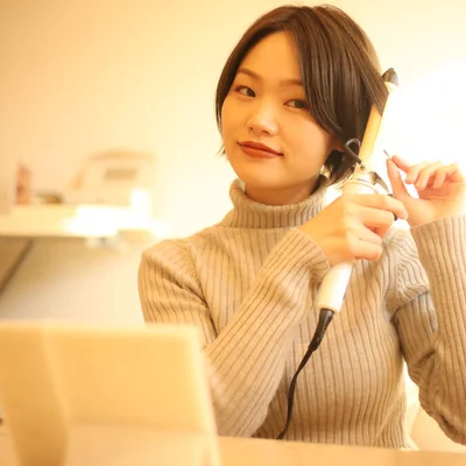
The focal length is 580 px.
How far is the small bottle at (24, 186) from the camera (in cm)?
198.1
